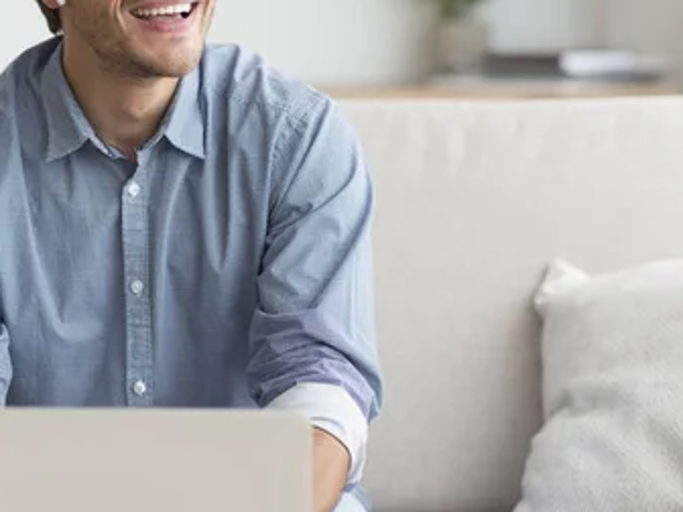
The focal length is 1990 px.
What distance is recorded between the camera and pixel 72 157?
2.32m

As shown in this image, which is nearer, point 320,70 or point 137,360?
point 137,360

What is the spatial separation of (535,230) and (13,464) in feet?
4.44

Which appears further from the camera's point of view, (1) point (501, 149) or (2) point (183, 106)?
(1) point (501, 149)

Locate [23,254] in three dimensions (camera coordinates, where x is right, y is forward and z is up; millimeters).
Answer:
(-371, 2306, 1)

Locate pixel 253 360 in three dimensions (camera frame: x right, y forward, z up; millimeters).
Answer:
(-99, 2229, -117)

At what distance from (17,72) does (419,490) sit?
78cm

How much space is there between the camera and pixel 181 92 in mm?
2303

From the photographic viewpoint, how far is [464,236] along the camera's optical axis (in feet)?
8.95

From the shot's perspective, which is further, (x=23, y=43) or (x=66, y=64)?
(x=23, y=43)

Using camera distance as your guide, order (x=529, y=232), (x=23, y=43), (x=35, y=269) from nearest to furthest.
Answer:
1. (x=35, y=269)
2. (x=529, y=232)
3. (x=23, y=43)

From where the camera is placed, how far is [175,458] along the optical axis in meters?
1.50

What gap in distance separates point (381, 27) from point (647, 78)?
77 cm

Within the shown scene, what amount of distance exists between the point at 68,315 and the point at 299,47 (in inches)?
119

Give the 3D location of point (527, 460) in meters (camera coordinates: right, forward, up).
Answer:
(0.24, 2.62, -0.27)

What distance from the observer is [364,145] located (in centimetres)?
276

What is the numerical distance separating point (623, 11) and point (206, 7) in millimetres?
3142

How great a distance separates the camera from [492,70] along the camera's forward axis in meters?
4.94

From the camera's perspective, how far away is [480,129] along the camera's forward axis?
9.16 ft

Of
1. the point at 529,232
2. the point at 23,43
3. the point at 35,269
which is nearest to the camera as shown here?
the point at 35,269

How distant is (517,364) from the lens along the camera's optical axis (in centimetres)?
270

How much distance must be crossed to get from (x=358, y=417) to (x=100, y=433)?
2.19ft

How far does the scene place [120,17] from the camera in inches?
88.1
